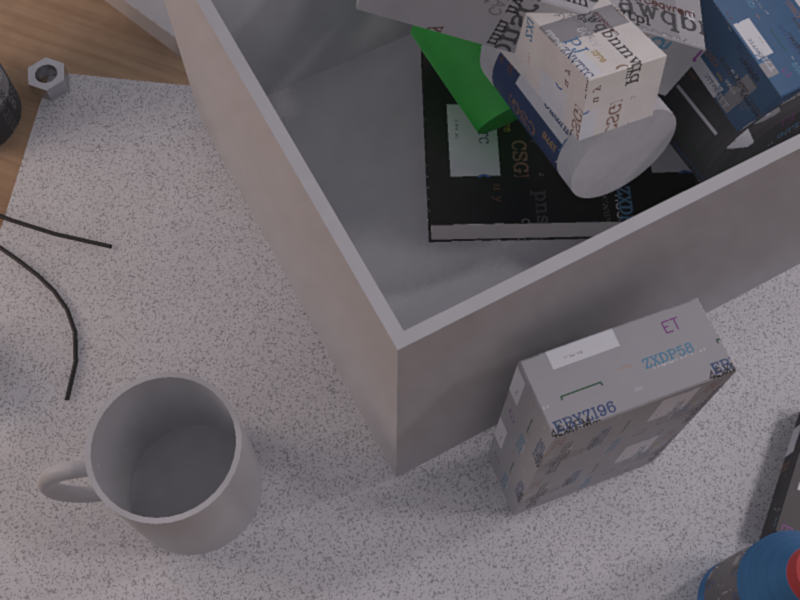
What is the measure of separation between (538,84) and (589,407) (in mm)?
172

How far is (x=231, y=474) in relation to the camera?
0.52m

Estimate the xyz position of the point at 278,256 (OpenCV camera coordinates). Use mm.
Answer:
(-81, -29, 664)

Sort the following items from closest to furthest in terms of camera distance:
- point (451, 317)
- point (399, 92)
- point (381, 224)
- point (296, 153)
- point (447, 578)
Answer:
point (451, 317)
point (296, 153)
point (447, 578)
point (381, 224)
point (399, 92)

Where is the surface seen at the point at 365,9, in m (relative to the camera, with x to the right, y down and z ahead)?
(-0.018, -0.148, 0.508)

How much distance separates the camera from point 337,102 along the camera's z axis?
2.389ft

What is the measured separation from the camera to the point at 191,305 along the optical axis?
665 millimetres

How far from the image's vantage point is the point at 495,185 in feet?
2.21

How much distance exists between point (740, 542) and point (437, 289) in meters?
0.25

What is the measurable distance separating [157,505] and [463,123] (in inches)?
12.76

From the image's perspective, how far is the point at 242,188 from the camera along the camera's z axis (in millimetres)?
678

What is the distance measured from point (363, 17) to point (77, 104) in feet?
0.72

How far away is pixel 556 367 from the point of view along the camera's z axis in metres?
0.47

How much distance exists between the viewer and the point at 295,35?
2.259 ft

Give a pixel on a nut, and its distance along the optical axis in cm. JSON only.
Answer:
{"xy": [44, 72], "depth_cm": 73.4}

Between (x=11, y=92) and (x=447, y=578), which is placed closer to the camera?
(x=447, y=578)

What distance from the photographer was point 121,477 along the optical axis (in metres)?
0.59

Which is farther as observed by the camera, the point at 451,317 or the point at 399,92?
the point at 399,92
